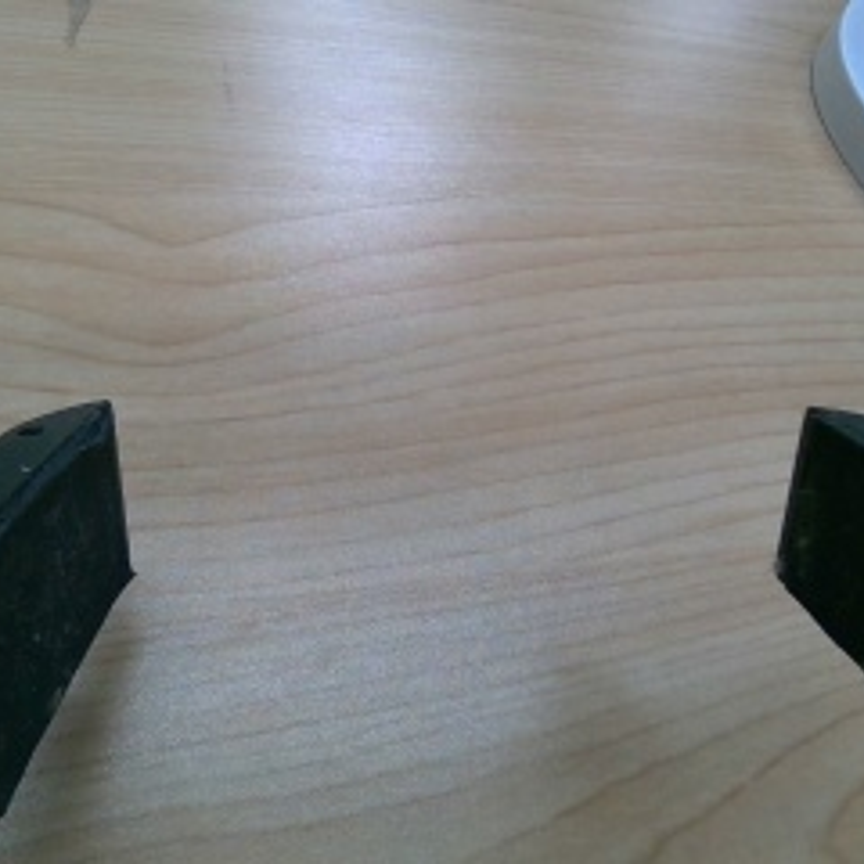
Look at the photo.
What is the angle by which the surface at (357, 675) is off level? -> approx. 0 degrees
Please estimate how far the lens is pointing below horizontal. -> approx. 53 degrees
